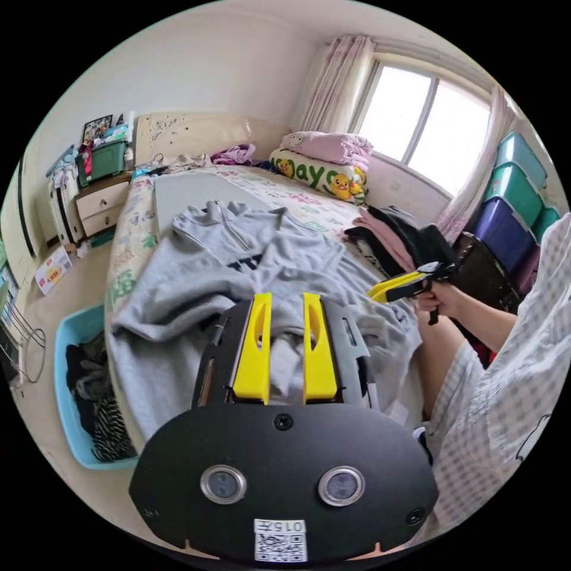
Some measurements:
From the camera, how far is the surface at (157, 304)? Use centimeters.
Answer:
22.5
I'm wondering how far the surface at (210, 303) is from the surface at (152, 343). Use centimeters.
Answer:
12.2
please estimate depth for the surface at (210, 303)
Use centimeters.
Answer:
23.0
Which is the far one, the surface at (357, 178) or the surface at (152, 343)?
Answer:
surface at (357, 178)
Is the distance from the camera to the surface at (391, 162) greater than the distance to the surface at (157, 364)? True or false?
Answer:
True
What distance separates the surface at (357, 178) from the surface at (391, 162)? Use centimeters.
Answer:
65.1
